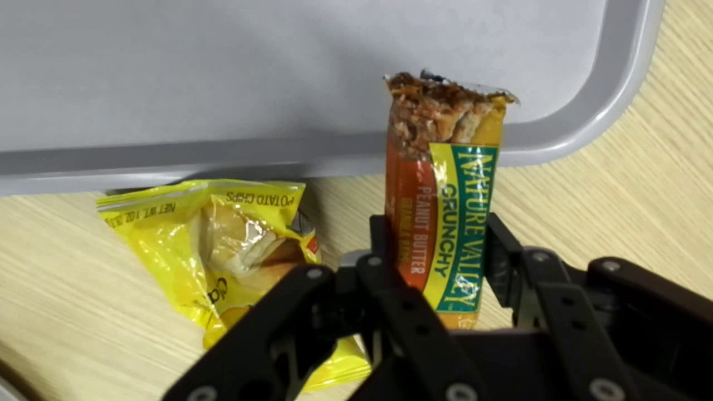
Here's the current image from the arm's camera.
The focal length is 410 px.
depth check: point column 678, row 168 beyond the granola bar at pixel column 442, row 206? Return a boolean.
True
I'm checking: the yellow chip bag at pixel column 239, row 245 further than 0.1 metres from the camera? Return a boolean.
True
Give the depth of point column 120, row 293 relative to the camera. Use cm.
About 27.3 centimetres.
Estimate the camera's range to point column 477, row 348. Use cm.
About 8.9 centimetres.
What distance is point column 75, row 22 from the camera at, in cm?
About 20.1 centimetres.
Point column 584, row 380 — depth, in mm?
About 71 millimetres.
